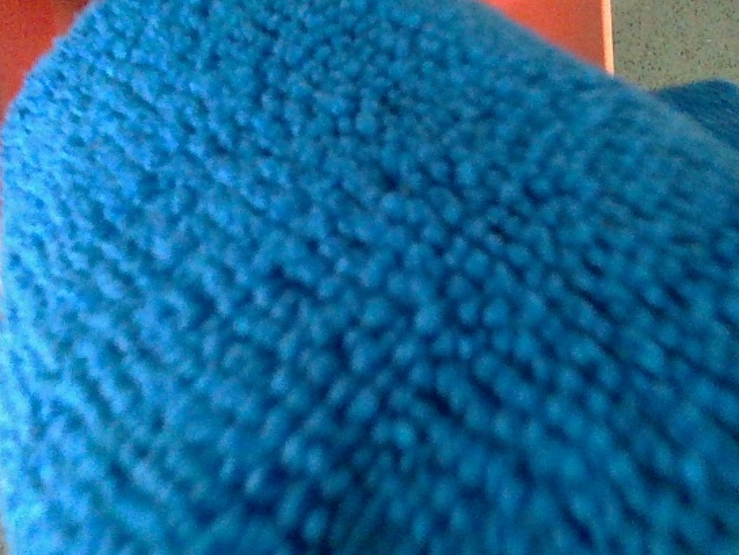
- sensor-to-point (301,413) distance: 0.076 metres
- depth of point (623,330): 0.076 metres
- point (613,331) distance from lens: 0.076 metres
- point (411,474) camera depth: 0.070 metres
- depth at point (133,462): 0.077 metres
